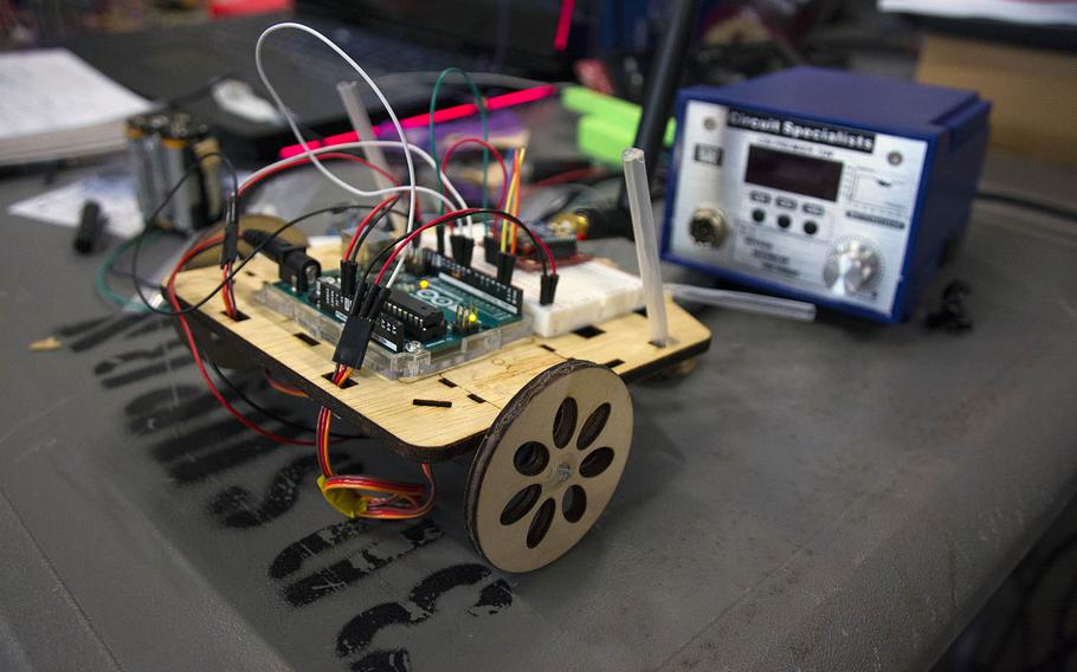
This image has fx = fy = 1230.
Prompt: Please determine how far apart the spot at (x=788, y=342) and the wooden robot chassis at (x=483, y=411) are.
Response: 8.4in

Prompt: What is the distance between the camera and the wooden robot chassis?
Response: 16.7in

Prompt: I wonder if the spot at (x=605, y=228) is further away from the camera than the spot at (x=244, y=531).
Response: Yes

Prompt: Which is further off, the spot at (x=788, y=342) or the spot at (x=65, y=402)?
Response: The spot at (x=788, y=342)

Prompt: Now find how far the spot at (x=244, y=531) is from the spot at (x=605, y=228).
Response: 9.5in

